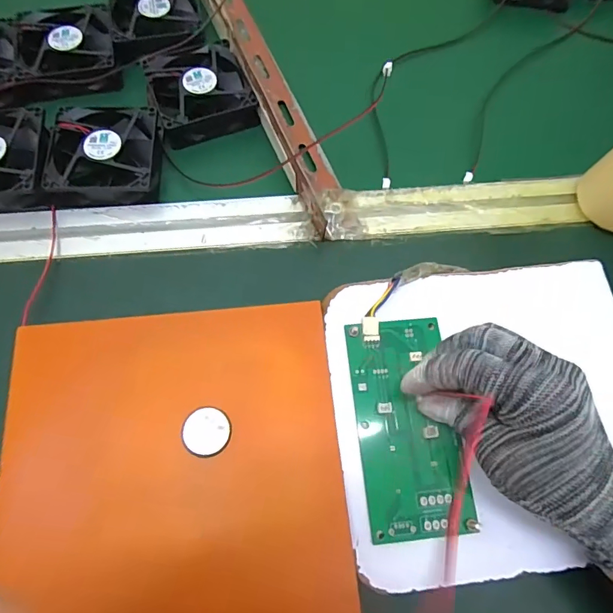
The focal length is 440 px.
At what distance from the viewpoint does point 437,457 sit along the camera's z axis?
278mm

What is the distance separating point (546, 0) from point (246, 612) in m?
0.583

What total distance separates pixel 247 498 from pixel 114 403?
0.101 m

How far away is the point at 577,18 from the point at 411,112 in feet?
0.594

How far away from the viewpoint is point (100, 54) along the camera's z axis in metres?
0.384

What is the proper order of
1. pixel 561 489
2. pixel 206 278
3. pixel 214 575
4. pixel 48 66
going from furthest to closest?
pixel 48 66 → pixel 206 278 → pixel 214 575 → pixel 561 489

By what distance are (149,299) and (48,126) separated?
0.161 m

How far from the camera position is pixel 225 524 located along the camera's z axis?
0.259m

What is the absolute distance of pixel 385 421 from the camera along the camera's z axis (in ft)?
0.934

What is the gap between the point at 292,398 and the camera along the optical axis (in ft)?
0.943

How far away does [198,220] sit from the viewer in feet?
1.152

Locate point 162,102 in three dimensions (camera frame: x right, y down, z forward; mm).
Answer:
(-127, -180, 392)

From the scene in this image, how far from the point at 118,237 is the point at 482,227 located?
290 mm

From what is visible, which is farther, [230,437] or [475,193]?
[475,193]

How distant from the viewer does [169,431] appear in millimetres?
272

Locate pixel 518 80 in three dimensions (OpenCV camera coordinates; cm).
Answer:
(22.6, -24.2, 47.4)

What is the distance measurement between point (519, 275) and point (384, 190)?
0.125 meters

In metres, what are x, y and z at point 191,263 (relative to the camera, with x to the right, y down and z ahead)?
(-0.087, -0.032, 0.336)

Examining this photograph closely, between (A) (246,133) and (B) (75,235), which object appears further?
(A) (246,133)

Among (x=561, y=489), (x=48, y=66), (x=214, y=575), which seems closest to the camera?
(x=561, y=489)

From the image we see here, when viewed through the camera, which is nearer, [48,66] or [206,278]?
[206,278]

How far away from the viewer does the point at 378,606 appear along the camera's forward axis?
28.9 centimetres

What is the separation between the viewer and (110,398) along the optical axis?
276 mm
